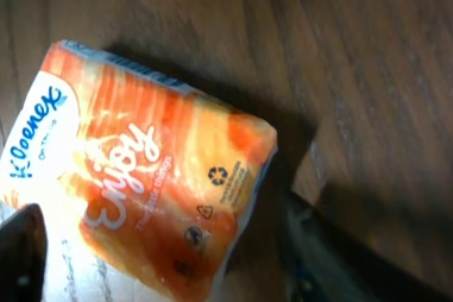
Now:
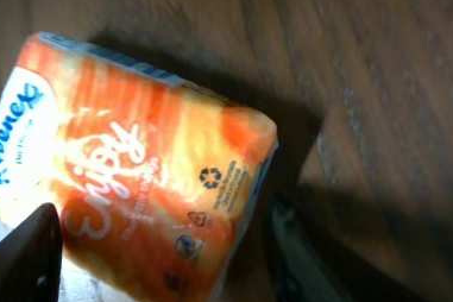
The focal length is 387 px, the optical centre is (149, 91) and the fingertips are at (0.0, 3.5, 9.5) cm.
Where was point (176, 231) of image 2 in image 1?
[185, 223]
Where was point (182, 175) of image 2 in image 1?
[192, 173]
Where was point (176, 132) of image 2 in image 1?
[188, 135]
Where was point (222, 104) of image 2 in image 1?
[229, 111]
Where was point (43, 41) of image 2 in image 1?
[66, 48]
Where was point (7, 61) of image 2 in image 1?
[25, 65]
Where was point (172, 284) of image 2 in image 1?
[181, 270]
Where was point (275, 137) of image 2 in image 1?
[275, 142]
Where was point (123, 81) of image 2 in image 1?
[140, 88]
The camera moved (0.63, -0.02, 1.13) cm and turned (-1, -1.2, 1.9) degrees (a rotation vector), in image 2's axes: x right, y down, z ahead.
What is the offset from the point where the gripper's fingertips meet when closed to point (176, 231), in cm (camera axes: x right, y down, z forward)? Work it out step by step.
In image 1: (185, 223)
Lens distortion: small
With the camera's turn undone = (185, 223) rotated by (1, 1.2, -1.9) degrees = (197, 214)
Shift in x = 197 - 176 = 21 px
Pixels from centre = 197 - 149 = 48 px
Depth = (focal length * move right - pixels from centre * move ahead) / shift = (387 * 0.63 - 48 * 1.13) / 21 = (243.81 - 54.24) / 21 = 189.57 / 21 = 9.0 cm
Right of the camera = (x - centre x) * depth / focal length = (176 - 149) * 9.0 / 387 = 0.6 cm
Down from the camera = (y - centre y) * depth / focal length = (231 - 91) * 9.0 / 387 = 3.3 cm
From the fingertips = (right, down, depth) - fingertips = (0.6, 3.3, 9.0) - (0.0, 3.5, 9.5) = (0.6, -0.2, -0.5) cm
Between the fingers? yes
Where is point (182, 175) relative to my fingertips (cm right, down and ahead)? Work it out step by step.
In image 1: (192, 173)
Lens distortion: small
With the camera's turn undone = (192, 173) rotated by (1, 1.2, -1.9) degrees = (203, 165)
Shift in x = 203 - 182 = 21 px
Pixels from centre = 203 - 149 = 54 px
Depth = (focal length * move right - pixels from centre * move ahead) / shift = (387 * 0.63 - 54 * 1.13) / 21 = (243.81 - 61.02) / 21 = 182.79 / 21 = 8.7 cm
Right of the camera = (x - centre x) * depth / focal length = (182 - 149) * 8.7 / 387 = 0.7 cm
Down from the camera = (y - centre y) * depth / focal length = (175 - 91) * 8.7 / 387 = 1.9 cm
From the fingertips = (right, down, depth) - fingertips = (0.7, 1.9, 8.7) - (0.0, 3.5, 9.5) = (0.7, -1.6, -0.8) cm
Between the fingers? maybe
